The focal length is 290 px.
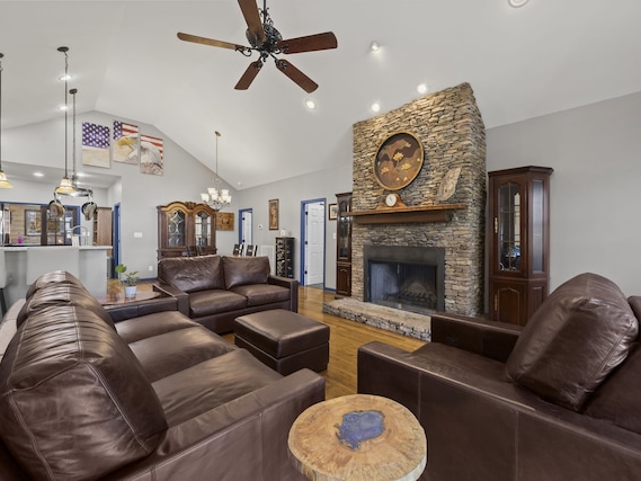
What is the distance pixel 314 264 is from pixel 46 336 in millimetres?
6365

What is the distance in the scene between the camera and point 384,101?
170 inches

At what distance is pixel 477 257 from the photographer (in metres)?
3.80

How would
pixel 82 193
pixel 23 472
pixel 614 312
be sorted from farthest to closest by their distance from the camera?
pixel 82 193
pixel 614 312
pixel 23 472

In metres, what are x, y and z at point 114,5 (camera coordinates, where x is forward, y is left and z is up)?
(3.19, 2.16, 2.48)

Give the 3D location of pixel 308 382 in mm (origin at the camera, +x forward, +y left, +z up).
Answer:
(1232, 47, -601)

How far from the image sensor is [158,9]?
150 inches

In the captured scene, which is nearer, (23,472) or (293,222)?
(23,472)

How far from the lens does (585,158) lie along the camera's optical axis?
3.26 meters

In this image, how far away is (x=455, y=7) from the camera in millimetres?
2922

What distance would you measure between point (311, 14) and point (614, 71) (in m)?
3.41

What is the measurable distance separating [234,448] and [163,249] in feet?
25.4

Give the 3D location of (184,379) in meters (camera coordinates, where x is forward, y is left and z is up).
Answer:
(1.57, 0.71, -0.73)

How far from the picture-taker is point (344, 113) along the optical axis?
482cm

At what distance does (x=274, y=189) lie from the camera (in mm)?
7902

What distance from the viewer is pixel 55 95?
5122 millimetres

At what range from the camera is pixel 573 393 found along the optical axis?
997 mm

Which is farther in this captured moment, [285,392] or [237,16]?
[237,16]

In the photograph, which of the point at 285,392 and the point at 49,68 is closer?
the point at 285,392

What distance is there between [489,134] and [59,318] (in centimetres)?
481

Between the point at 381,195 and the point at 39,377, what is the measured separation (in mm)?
4350

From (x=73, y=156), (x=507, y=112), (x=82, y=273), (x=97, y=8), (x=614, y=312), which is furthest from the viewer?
(x=73, y=156)

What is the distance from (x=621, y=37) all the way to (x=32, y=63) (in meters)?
6.52
